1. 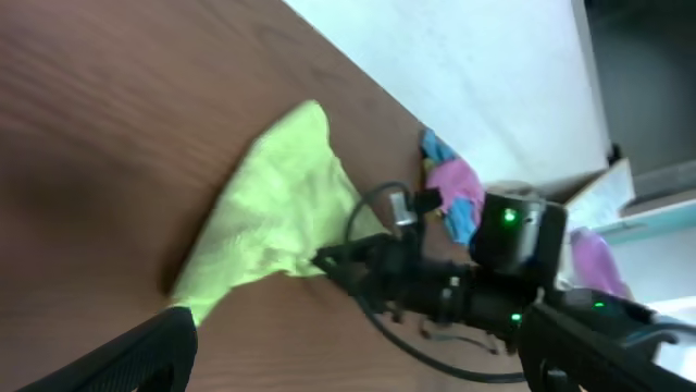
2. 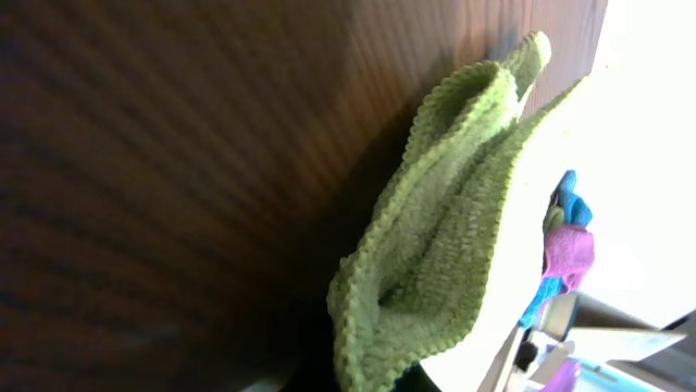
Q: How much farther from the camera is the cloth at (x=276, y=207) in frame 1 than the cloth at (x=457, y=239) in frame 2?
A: 24.6 centimeters
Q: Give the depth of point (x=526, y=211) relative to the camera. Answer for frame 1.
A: 28.4 centimeters
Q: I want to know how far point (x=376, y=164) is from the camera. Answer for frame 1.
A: 57.0 centimeters
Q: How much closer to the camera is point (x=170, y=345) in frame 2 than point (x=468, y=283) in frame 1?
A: 25.3 centimeters
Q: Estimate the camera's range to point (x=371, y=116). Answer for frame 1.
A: 61.6 centimeters
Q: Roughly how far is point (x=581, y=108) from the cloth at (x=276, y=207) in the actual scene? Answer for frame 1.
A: 96.8 centimeters
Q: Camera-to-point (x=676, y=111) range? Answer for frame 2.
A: 48.2 centimeters
